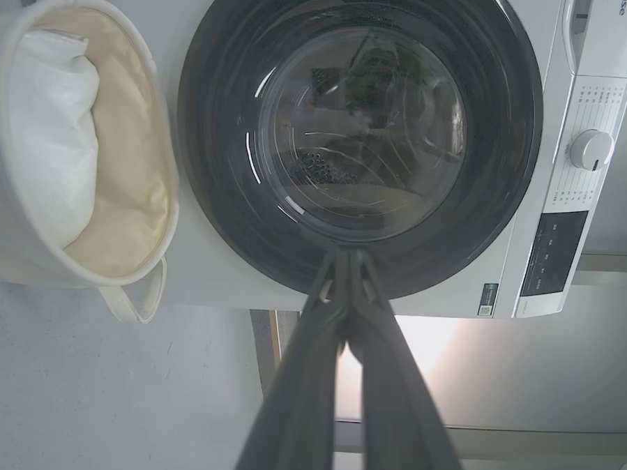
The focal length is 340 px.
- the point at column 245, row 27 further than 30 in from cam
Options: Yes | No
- No
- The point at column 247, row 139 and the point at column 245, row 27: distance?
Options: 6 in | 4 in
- 6 in
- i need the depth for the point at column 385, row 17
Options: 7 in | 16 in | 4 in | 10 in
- 16 in
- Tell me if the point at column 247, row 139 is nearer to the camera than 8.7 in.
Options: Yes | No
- No
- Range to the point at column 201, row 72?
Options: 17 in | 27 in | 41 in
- 17 in
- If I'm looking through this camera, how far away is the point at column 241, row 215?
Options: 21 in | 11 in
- 21 in
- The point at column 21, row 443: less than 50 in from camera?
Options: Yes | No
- Yes
